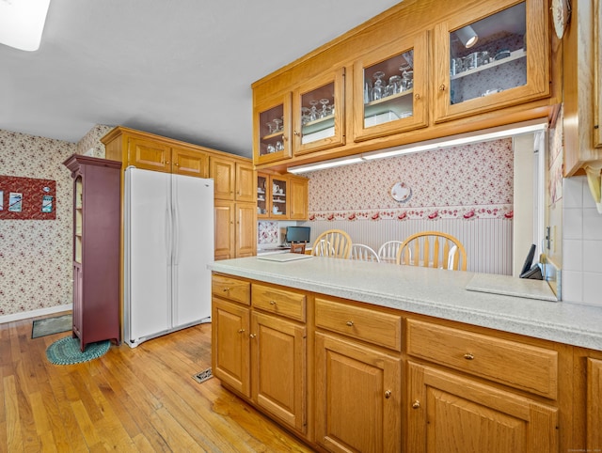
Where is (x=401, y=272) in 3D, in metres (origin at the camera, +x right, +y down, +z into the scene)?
(0.60, 0.27, 1.67)

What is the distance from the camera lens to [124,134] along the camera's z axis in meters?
2.83

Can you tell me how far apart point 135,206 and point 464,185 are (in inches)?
148

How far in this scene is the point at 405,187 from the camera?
393 cm

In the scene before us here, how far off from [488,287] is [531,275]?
38cm

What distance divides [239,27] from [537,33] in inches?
58.2

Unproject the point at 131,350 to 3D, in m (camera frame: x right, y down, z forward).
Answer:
(-1.63, 1.19, 2.68)

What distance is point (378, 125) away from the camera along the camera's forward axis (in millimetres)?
1620

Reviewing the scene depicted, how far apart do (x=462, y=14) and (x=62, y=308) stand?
520cm

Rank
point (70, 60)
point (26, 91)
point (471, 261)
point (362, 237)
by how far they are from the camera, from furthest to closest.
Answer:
point (362, 237), point (471, 261), point (26, 91), point (70, 60)

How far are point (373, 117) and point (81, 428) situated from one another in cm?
253

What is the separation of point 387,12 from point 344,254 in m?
1.76

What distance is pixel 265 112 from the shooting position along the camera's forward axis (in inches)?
88.5

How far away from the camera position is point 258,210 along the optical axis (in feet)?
14.3

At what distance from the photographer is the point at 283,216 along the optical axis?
476 cm

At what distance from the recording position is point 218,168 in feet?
11.9

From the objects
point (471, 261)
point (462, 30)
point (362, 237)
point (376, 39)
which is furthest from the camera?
point (362, 237)

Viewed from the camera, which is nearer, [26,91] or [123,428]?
[123,428]

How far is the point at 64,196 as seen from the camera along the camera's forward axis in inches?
150

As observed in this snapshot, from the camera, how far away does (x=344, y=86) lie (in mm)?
1758

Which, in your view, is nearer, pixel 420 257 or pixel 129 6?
pixel 129 6

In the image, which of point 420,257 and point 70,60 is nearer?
point 70,60

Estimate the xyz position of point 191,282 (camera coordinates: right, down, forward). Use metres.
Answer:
(-1.25, 0.64, 3.18)
